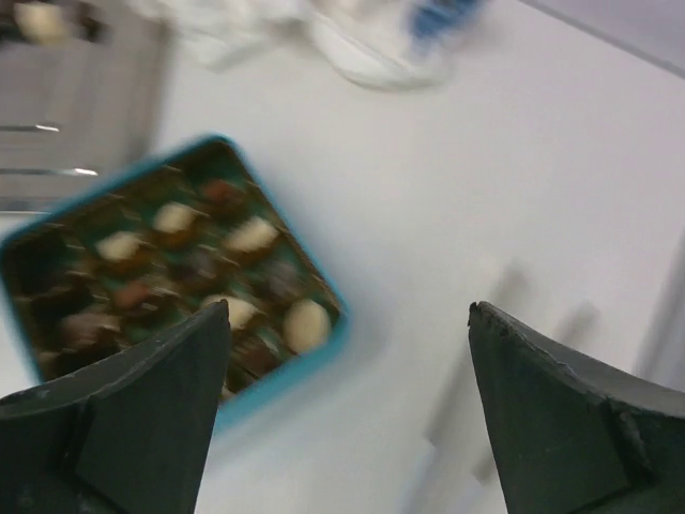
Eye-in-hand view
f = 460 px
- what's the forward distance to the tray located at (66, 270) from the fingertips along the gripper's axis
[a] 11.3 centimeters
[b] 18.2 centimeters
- [a]
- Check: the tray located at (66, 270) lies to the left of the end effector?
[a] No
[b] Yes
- [b]
